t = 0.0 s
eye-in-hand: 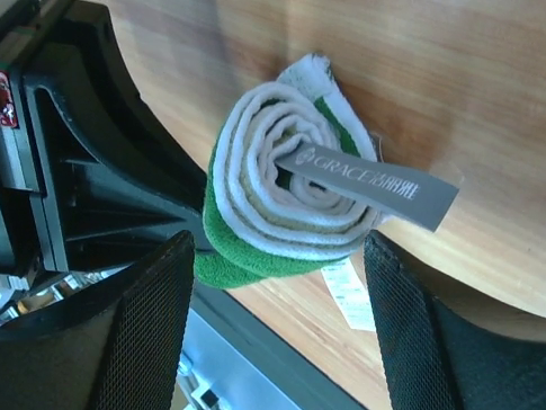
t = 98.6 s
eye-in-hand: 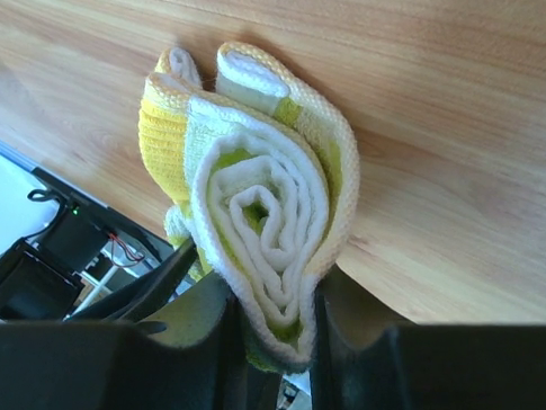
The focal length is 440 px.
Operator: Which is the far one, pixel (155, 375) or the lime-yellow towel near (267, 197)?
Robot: the lime-yellow towel near (267, 197)
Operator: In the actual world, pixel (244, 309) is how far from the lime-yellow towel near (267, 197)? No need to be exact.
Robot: approx. 0.04 m
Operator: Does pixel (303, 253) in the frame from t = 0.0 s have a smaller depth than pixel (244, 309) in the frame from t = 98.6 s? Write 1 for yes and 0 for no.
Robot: 0
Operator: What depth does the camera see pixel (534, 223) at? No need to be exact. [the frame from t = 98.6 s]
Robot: approx. 0.10 m
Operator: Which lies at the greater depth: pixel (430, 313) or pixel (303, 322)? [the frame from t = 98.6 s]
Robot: pixel (430, 313)
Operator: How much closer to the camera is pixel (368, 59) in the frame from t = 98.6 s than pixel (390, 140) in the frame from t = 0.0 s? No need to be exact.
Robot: 0.07 m
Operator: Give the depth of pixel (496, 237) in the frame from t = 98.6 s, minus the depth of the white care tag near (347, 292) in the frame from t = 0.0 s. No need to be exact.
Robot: -0.12 m
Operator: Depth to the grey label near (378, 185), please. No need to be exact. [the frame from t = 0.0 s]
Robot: approx. 0.12 m
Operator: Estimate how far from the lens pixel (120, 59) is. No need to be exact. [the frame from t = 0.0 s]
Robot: approx. 0.18 m
